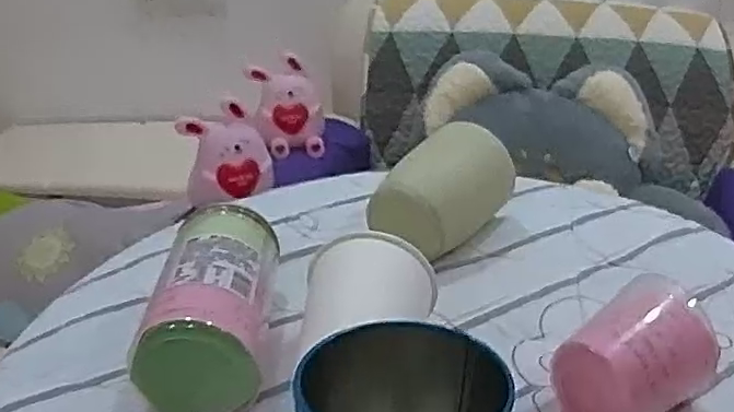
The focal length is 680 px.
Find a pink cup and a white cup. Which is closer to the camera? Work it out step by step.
Pink cup: pixel (640, 357), depth ≈ 28.0 cm
White cup: pixel (367, 279), depth ≈ 33.7 cm
Compare the depths: 28.0 < 33.7
Answer: pink cup
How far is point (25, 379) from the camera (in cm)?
38.2
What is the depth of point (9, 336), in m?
1.175
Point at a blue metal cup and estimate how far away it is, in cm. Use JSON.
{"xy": [403, 407], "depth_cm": 23.3}
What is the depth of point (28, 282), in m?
1.162
